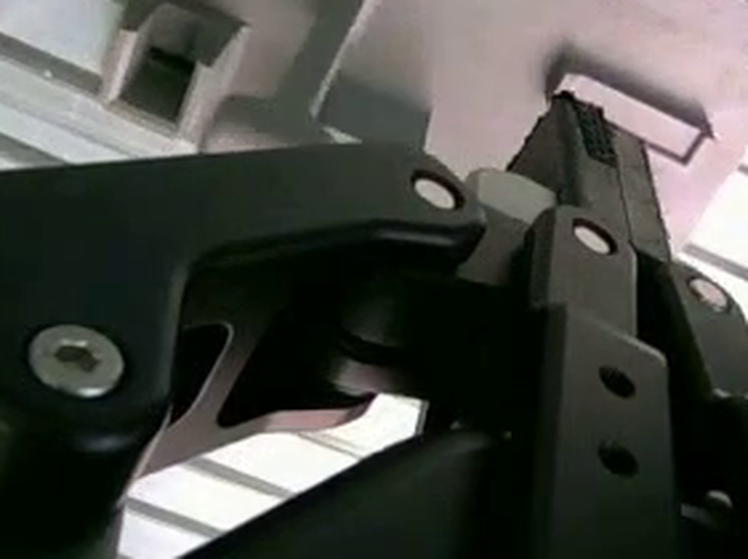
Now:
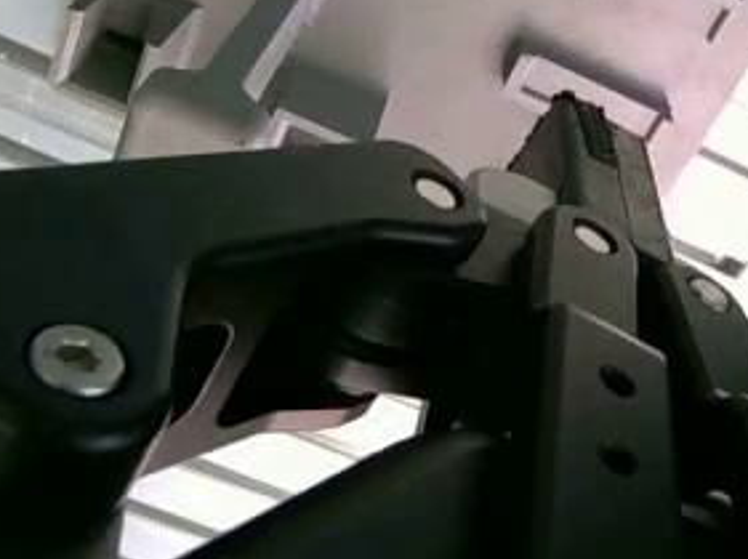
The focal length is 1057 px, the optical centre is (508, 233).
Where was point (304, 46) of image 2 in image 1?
[350, 65]
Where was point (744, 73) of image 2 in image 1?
out of view
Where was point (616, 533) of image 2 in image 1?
on the gripper
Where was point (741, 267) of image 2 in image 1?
out of view
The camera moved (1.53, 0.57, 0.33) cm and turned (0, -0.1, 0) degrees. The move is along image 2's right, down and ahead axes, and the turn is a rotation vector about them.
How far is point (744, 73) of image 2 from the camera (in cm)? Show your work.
Match in image 1: out of view, so can't triangulate
Depth ≈ 36.3 cm
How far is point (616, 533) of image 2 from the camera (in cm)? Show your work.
Match in image 1: it moves with the camera, so can't triangulate
Depth ≈ 7.6 cm
